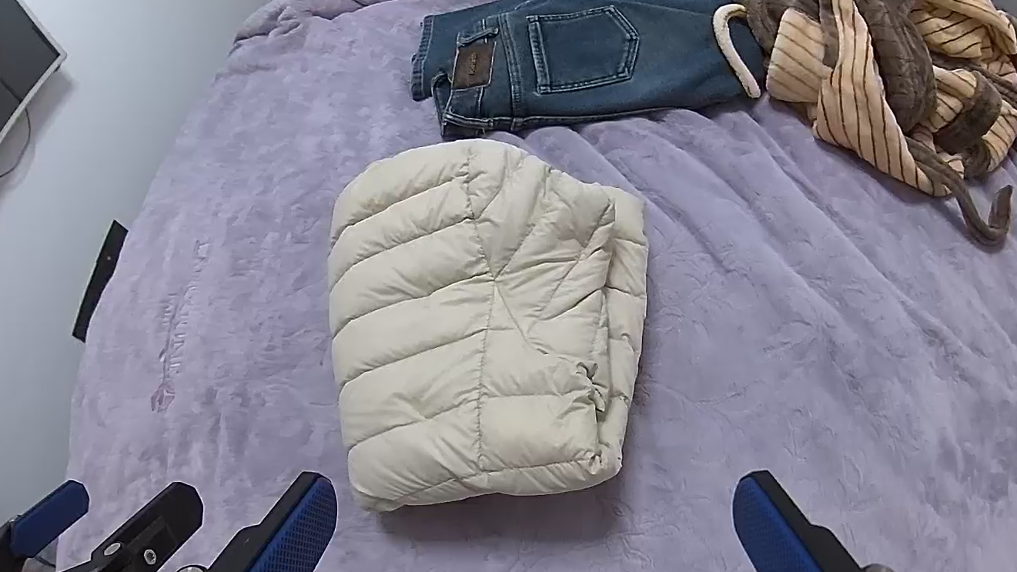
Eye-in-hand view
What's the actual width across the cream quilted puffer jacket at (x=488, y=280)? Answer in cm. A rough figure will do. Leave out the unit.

23

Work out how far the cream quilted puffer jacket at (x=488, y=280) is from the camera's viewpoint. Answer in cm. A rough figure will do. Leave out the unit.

33

